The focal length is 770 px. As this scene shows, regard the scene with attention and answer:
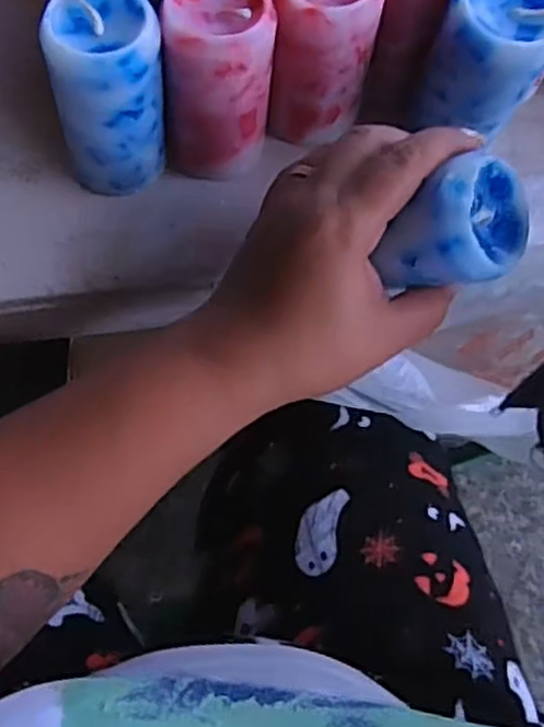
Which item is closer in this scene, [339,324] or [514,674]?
[339,324]

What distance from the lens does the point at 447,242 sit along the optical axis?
29.3cm

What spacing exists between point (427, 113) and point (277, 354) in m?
0.164

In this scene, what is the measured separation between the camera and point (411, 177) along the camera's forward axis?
29.4cm

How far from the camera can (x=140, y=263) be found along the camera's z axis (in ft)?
1.248

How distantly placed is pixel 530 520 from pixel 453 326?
2.094 feet

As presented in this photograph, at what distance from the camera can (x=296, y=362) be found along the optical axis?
29.5cm

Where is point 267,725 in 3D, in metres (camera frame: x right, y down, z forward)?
(-0.002, 0.112, 0.250)

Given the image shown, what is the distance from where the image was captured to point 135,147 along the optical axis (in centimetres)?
35.9

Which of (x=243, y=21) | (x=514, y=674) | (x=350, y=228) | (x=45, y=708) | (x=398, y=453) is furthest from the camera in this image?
(x=398, y=453)

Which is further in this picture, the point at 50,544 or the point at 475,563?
the point at 475,563

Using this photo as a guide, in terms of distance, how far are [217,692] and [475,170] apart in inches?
8.12

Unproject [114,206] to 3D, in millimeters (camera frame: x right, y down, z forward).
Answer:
(-81, -81, 388)

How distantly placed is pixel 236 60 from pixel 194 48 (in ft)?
0.062

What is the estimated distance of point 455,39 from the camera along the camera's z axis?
33.2 centimetres

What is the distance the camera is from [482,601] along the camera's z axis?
47.8 centimetres

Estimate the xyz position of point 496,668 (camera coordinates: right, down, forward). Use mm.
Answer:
(122, 166, 444)

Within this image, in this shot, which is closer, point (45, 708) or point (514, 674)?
point (45, 708)

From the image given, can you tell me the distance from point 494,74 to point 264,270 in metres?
0.140

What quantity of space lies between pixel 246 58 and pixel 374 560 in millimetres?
292

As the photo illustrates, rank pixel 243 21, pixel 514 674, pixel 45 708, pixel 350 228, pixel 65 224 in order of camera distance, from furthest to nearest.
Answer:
pixel 514 674 > pixel 65 224 > pixel 243 21 > pixel 350 228 > pixel 45 708

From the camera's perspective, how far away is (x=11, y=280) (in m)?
0.374

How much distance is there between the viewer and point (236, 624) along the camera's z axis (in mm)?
476
